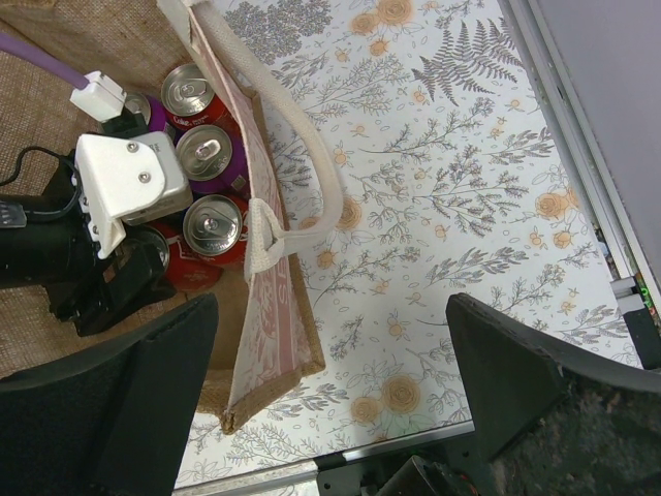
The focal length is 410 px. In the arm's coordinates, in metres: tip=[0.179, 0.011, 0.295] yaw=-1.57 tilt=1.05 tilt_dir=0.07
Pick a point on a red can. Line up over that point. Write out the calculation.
Red can: pixel (189, 274)
Where the gripper would land: (367, 317)
Error right in the picture ≈ -0.160 m
Error up in the picture ≈ 0.038 m
Picture right, in the arm's axes = (cos(yaw), sin(yaw)) = (cos(-1.57), sin(-1.57)) = (0.001, -1.000)
Picture up, in the arm's axes = (-sin(yaw), cos(yaw)) = (1.000, 0.001)
Move = error right × picture right + error up × picture up = -0.160 × (0.001, -1.000) + 0.038 × (1.000, 0.001) = (0.038, 0.160) m
Goal = tip + move = (0.179, 0.011) + (0.038, 0.160) = (0.217, 0.171) m
Distance to move = √(0.038² + 0.160²) = 0.164 m
Lined up before the move (within 0.02 m)? 0.164 ≥ 0.02, so no
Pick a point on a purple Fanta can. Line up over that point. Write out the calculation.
Purple Fanta can: pixel (212, 155)
Where the gripper would land: (367, 317)
Error right in the picture ≈ -0.131 m
Error up in the picture ≈ 0.140 m
Picture right, in the arm's axes = (cos(yaw), sin(yaw)) = (cos(-1.57), sin(-1.57)) = (0.001, -1.000)
Picture up, in the arm's axes = (-sin(yaw), cos(yaw)) = (1.000, 0.001)
Move = error right × picture right + error up × picture up = -0.131 × (0.001, -1.000) + 0.140 × (1.000, 0.001) = (0.140, 0.131) m
Goal = tip + move = (0.179, 0.011) + (0.140, 0.131) = (0.319, 0.142) m
Distance to move = √(0.140² + 0.131²) = 0.192 m
Lined up before the move (within 0.02 m)? 0.192 ≥ 0.02, so no
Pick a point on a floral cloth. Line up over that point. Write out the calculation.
Floral cloth: pixel (416, 93)
Where the gripper would land: (367, 317)
Error right in the picture ≈ 0.061 m
Error up in the picture ≈ 0.257 m
Picture right, in the arm's axes = (cos(yaw), sin(yaw)) = (cos(-1.57), sin(-1.57)) = (0.001, -1.000)
Picture up, in the arm's axes = (-sin(yaw), cos(yaw)) = (1.000, 0.001)
Move = error right × picture right + error up × picture up = 0.061 × (0.001, -1.000) + 0.257 × (1.000, 0.001) = (0.257, -0.061) m
Goal = tip + move = (0.179, 0.011) + (0.257, -0.061) = (0.436, -0.050) m
Distance to move = √(0.257² + (-0.061)²) = 0.264 m
Lined up before the move (within 0.02 m)? 0.264 ≥ 0.02, so no
